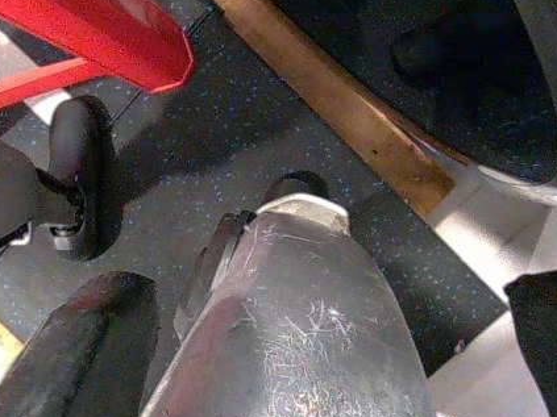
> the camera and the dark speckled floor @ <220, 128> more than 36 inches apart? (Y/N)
N.
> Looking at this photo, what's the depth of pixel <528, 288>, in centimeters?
Roughly 10.1 centimeters.
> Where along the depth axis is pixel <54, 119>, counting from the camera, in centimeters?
Roughly 63.4 centimeters.
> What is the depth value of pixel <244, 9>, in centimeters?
Roughly 65.2 centimeters.
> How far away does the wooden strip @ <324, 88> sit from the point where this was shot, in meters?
Roughly 0.660 meters.
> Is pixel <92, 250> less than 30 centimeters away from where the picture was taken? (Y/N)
N.
